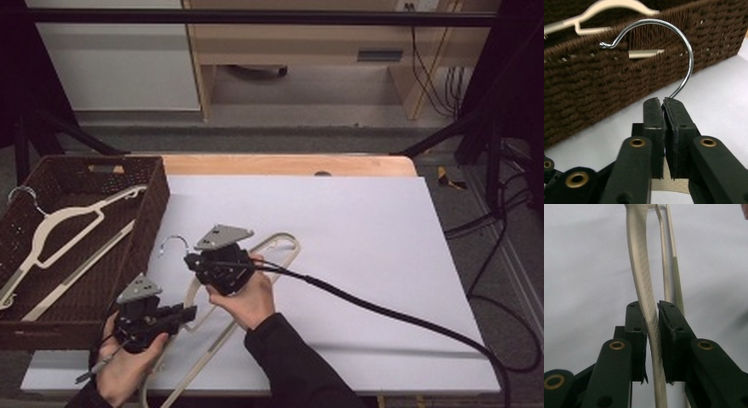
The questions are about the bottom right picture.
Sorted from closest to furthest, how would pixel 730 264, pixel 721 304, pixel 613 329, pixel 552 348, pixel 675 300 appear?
1. pixel 552 348
2. pixel 613 329
3. pixel 675 300
4. pixel 721 304
5. pixel 730 264

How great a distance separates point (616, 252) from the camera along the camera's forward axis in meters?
0.214

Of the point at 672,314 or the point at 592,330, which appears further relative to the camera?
the point at 592,330

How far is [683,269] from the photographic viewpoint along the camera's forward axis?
0.236 meters

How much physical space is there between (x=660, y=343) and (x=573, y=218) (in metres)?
0.205

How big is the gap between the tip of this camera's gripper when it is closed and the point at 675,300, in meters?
0.097

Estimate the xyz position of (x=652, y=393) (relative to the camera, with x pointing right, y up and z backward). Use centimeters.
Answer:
(0.5, -7.0, -14.7)

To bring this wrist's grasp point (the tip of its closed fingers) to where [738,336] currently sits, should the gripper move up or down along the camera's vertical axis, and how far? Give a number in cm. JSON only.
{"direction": "down", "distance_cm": 2.5}

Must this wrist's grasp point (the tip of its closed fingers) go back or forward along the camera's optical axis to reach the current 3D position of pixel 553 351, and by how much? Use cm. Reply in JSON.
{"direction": "forward", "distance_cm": 2.5}

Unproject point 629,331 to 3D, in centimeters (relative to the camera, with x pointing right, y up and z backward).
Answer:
(-0.7, -1.1, -7.9)

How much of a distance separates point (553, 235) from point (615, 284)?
9.2 centimetres

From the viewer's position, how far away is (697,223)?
1.006ft

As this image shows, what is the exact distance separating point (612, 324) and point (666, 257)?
0.392 ft

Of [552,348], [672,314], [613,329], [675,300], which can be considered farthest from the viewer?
[675,300]

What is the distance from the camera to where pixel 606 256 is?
0.207m

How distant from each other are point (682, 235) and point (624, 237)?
94mm

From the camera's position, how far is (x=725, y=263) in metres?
0.270

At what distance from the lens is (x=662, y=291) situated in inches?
8.12

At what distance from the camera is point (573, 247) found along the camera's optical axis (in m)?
0.198

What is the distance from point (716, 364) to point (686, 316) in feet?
0.450

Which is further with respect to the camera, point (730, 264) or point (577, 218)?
point (730, 264)

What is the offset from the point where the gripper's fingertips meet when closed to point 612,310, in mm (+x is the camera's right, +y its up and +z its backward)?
(-33, 3, -61)

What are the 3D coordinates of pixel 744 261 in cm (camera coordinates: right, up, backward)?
(14.9, 6.7, -28.9)

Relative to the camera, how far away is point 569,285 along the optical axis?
173mm

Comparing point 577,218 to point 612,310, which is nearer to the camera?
point 612,310

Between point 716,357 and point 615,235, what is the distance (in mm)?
205

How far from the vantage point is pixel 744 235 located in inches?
13.11
